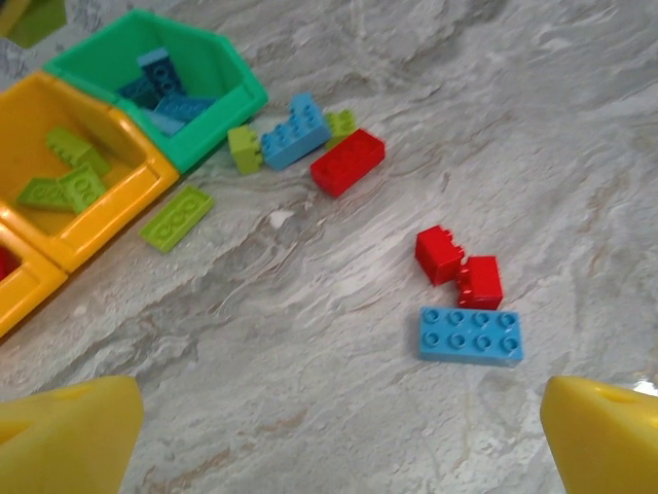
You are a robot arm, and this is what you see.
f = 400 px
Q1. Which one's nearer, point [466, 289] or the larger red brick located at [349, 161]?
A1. Point [466, 289].

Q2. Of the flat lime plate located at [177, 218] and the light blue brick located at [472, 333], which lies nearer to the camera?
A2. The light blue brick.

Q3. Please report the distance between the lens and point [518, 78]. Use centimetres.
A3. Around 41.7 cm.

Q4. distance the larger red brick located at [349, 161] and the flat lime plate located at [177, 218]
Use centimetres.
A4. Around 16.0 cm.

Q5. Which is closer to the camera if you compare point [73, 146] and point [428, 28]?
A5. Point [73, 146].

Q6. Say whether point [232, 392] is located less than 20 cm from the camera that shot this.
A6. No.

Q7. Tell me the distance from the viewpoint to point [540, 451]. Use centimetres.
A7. Around 23.6 cm.

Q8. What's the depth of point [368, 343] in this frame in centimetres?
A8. Around 28.4 cm.

